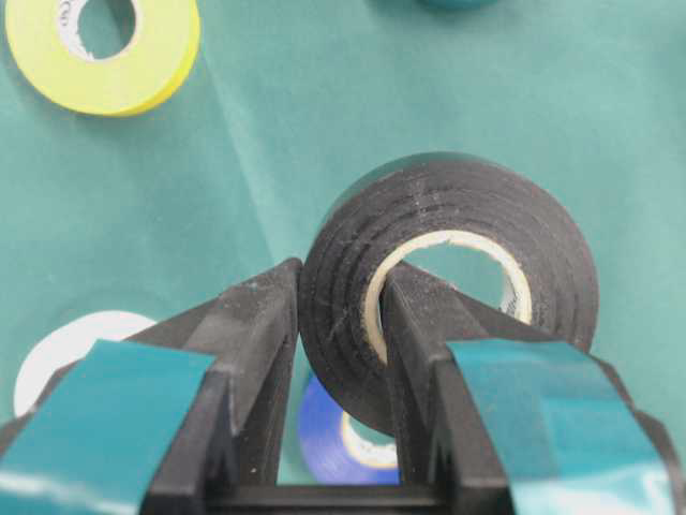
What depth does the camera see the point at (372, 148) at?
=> 29.6 cm
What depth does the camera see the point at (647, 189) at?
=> 29.6 cm
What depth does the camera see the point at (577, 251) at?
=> 14.0 cm
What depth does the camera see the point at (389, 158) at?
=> 29.7 cm
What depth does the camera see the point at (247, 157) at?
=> 29.8 cm
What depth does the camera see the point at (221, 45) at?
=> 29.3 cm
